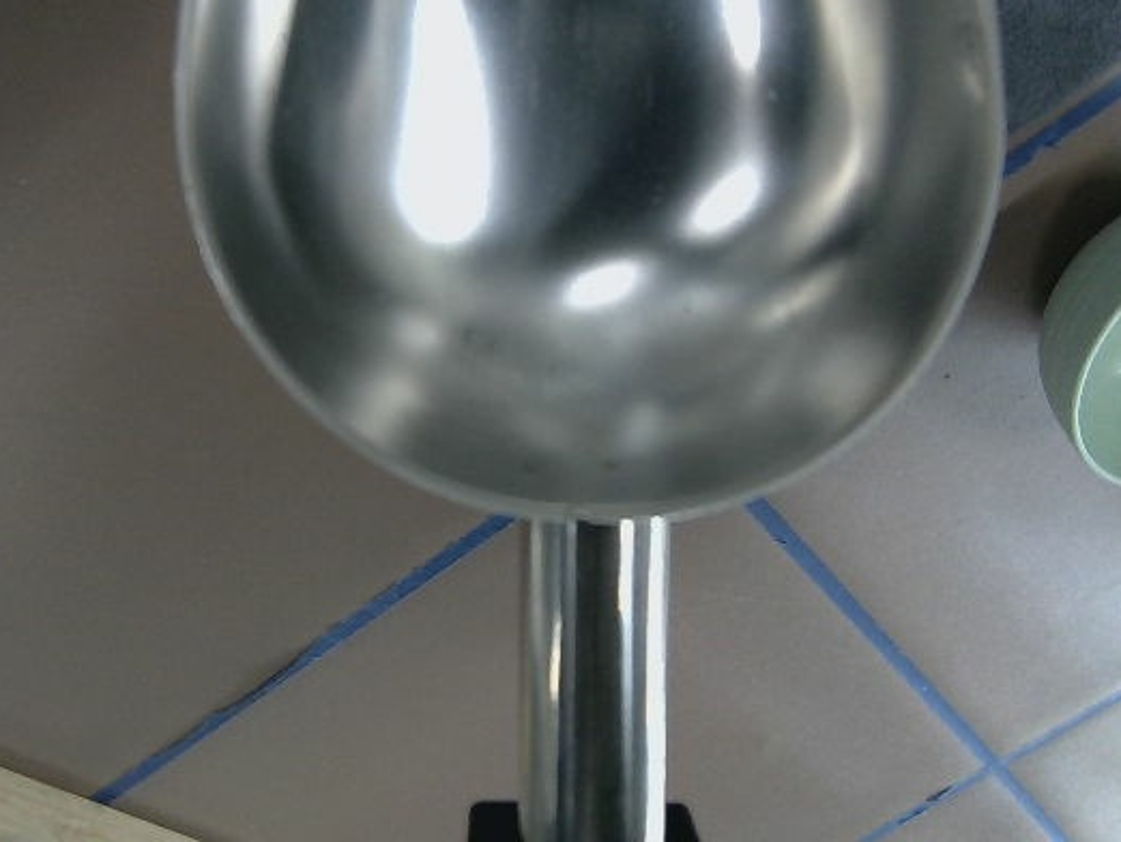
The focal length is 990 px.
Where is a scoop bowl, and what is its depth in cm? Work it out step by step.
Position in the image: (593, 134)
Endpoints: (183, 166), (997, 166)
Span in pixels = 997 - 183 = 814 px
Real span ≈ 11.3 cm
Depth = focal length * real span / span in pixels = 990 * 11.3 / 814 = 13.7 cm
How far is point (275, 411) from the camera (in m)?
0.38
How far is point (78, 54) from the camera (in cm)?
29.8
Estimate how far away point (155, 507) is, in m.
0.40
